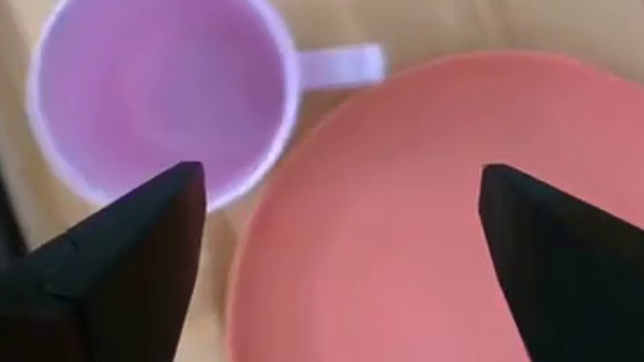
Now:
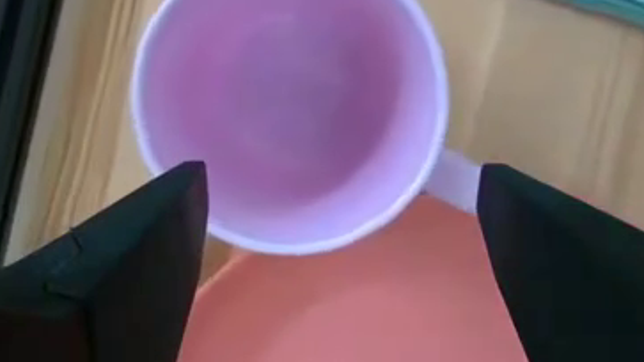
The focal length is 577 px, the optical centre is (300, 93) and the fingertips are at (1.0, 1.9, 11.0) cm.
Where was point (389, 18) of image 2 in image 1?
out of view
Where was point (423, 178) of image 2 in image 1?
[297, 84]
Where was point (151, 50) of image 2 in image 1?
[44, 108]
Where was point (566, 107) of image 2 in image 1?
out of view
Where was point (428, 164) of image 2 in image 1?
[294, 73]
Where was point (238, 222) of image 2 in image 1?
[217, 186]
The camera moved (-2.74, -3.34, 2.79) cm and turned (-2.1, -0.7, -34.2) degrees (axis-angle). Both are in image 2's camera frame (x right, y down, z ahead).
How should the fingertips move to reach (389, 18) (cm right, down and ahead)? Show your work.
Match in image 1: out of view, so can't triangulate
Depth ~ 17.0 cm
Right of the camera = (x - centre x) * depth / focal length = (389 - 300) * 17.0 / 577 = 2.6 cm
Down from the camera = (y - centre y) * depth / focal length = (18 - 93) * 17.0 / 577 = -2.2 cm
From the fingertips = (right, down, depth) - fingertips = (2.6, -2.2, 17.0) - (1.0, 1.9, 11.0) = (1.6, -4.1, 6.0) cm
Between the fingers? no
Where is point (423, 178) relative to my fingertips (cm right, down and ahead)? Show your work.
Match in image 1: (297, 84)
Lens distortion: small
Without the rotation = (297, 84) rotated by (2.1, 0.7, 34.2) degrees = (315, 66)
Parallax in y = 66 - 178 = -112 px
Pixels from centre = 66 - 93 = -27 px
Depth = (focal length * move down - pixels from centre * move ahead) / parallax = (577 * (-3.34) - (-27) * 2.79) / (-112) = (-1927.18 - (-75.33)) / (-112) = -1851.85 / (-112) = 16.5 cm
Right of the camera = (x - centre x) * depth / focal length = (423 - 300) * 16.5 / 577 = 3.5 cm
Down from the camera = (y - centre y) * depth / focal length = (178 - 93) * 16.5 / 577 = 2.4 cm
From the fingertips = (right, down, depth) - fingertips = (3.5, 2.4, 16.5) - (1.0, 1.9, 11.0) = (2.5, 0.5, 5.5) cm
Between the fingers? no
